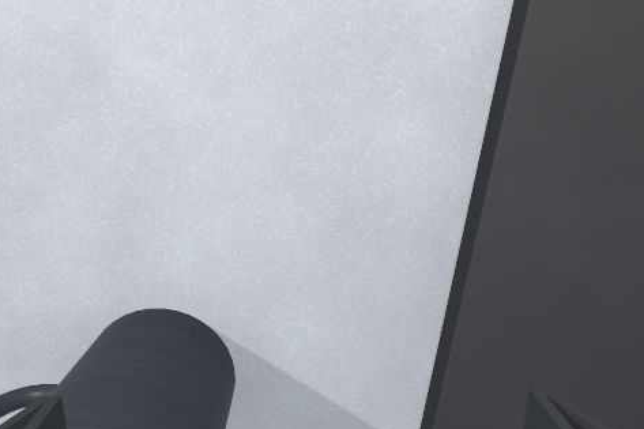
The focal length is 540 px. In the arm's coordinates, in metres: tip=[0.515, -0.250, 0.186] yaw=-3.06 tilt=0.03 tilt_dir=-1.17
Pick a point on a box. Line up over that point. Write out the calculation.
Box: pixel (605, 239)
Going straight down, the gripper lands at: (299, 220)
Offset right in the image ≈ 0.147 m
Offset up in the image ≈ -0.005 m
Image right, in the arm's axes = (cos(yaw), sin(yaw)) = (cos(-3.06), sin(-3.06)) = (-0.997, -0.082)
Image up, in the arm's axes = (-sin(yaw), cos(yaw)) = (0.082, -0.997)
Move = offset right * image right + offset up * image up = 0.147 * (-0.997, -0.082) + (-0.005) * (0.082, -0.997) = (-0.147, -0.007) m
New position = tip + move = (0.515, -0.250) + (-0.147, -0.007) = (0.368, -0.257) m
Length of the move = sqrt((-0.147)^2 + (-0.007)^2) = 0.147 m
Already lined up (within 0.02 m)? 0.147 >= 0.02, so no
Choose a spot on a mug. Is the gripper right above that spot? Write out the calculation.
Mug: pixel (136, 401)
Going straight down, the gripper lands at: (299, 220)
Offset right in the image ≈ -0.062 m
Offset up in the image ≈ -0.050 m
Image right, in the arm's axes = (cos(yaw), sin(yaw)) = (cos(-3.06), sin(-3.06)) = (-0.997, -0.082)
Image up, in the arm's axes = (-sin(yaw), cos(yaw)) = (0.082, -0.997)
Move = offset right * image right + offset up * image up = -0.062 * (-0.997, -0.082) + (-0.050) * (0.082, -0.997) = (0.058, 0.055) m
New position = tip + move = (0.515, -0.250) + (0.058, 0.055) = (0.573, -0.195) m
Length of the move = sqrt(0.058^2 + 0.055^2) = 0.080 m
Lined up (within 0.02 m)? 0.080 >= 0.02, so no
